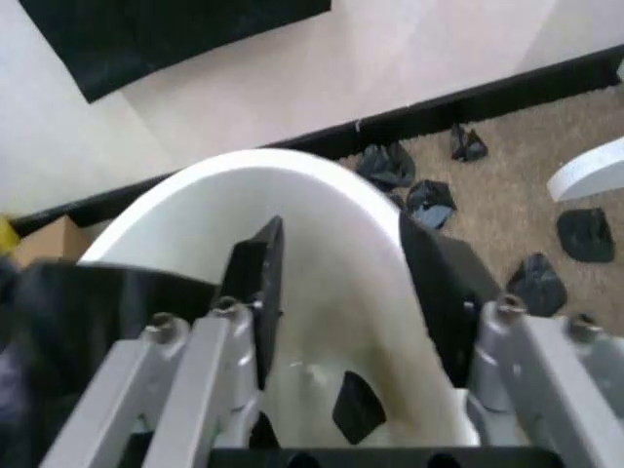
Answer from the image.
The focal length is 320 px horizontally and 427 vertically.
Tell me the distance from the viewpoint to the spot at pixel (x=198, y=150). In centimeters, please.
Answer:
approx. 52 cm
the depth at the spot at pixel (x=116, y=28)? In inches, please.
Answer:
approx. 14 in
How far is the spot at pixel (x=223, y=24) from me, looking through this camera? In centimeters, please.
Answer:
approx. 35 cm
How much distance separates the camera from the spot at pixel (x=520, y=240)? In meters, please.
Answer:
approx. 0.42 m
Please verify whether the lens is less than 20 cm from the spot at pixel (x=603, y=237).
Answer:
no
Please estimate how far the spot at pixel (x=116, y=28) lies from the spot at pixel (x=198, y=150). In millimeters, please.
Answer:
approx. 189 mm
